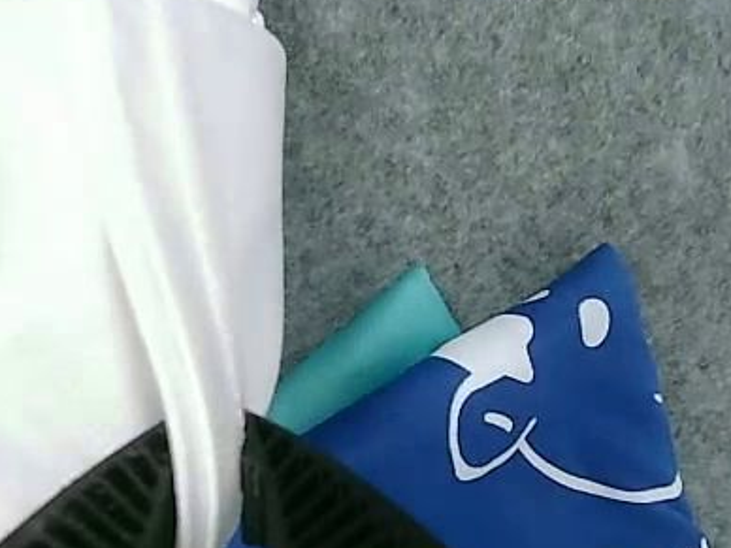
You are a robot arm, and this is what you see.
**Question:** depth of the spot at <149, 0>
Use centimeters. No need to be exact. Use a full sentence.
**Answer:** Relative to the camera, the spot at <149, 0> sits at a depth of 14 cm.

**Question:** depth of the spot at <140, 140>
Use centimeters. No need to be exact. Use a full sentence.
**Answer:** Relative to the camera, the spot at <140, 140> sits at a depth of 14 cm.

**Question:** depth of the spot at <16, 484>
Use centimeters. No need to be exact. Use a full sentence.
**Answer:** Relative to the camera, the spot at <16, 484> sits at a depth of 14 cm.

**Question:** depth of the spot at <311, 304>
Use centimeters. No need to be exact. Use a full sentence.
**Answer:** Relative to the camera, the spot at <311, 304> sits at a depth of 20 cm.

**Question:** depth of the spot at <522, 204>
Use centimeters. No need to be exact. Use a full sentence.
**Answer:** Relative to the camera, the spot at <522, 204> sits at a depth of 22 cm.

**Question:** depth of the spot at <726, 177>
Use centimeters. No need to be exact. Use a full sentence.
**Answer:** Relative to the camera, the spot at <726, 177> sits at a depth of 24 cm.

